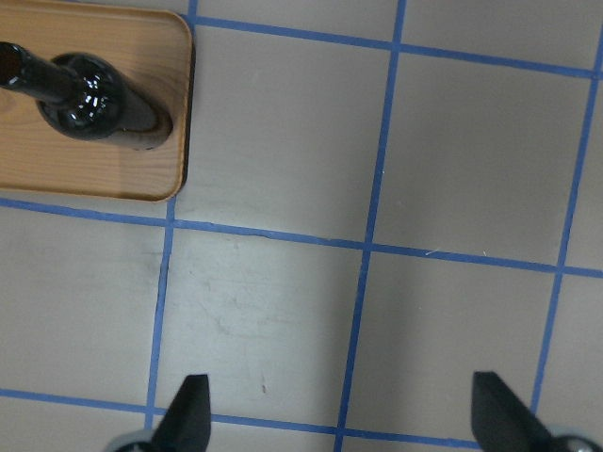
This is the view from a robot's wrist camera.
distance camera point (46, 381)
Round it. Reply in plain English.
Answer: Around 54 centimetres.
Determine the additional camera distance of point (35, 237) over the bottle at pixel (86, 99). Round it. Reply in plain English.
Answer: Point (35, 237) is farther by 19 centimetres.
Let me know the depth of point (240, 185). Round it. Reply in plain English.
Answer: Around 52 centimetres.
